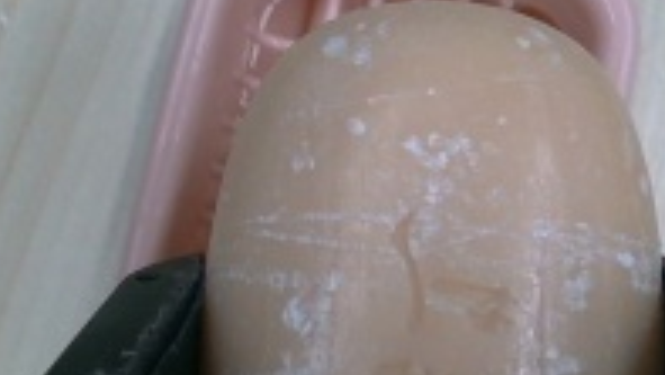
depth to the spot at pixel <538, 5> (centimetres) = 14.9
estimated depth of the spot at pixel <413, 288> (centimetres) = 7.5
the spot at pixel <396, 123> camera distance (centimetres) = 8.0
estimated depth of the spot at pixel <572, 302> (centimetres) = 7.6
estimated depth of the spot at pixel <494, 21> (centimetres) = 9.0
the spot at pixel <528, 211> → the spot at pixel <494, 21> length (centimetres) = 2.6
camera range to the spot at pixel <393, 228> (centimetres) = 7.6
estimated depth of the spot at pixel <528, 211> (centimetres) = 7.7
